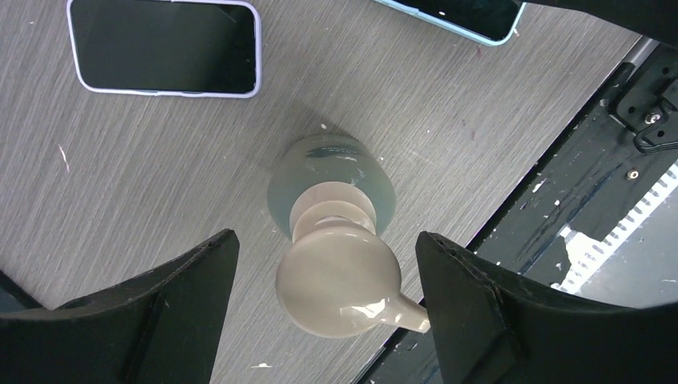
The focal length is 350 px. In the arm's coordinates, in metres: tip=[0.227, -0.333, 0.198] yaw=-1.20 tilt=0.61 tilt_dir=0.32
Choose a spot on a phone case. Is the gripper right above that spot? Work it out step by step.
Phone case: pixel (248, 95)
Where the gripper would land: (331, 235)
Gap right in the image: about -0.068 m
Gap up in the image: about 0.060 m
Image right, in the arm's axes = (cos(yaw), sin(yaw)) = (cos(-1.20), sin(-1.20)) = (0.362, -0.932)
Image up, in the arm's axes = (-sin(yaw), cos(yaw)) = (0.932, 0.362)
Move = gap right * image right + gap up * image up = -0.068 * (0.362, -0.932) + 0.060 * (0.932, 0.362) = (0.031, 0.085) m
New position = tip + move = (0.227, -0.333) + (0.031, 0.085) = (0.258, -0.248) m
Distance to move = sqrt(0.031^2 + 0.085^2) = 0.090 m
Lined up (within 0.02 m)? 0.090 >= 0.02, so no
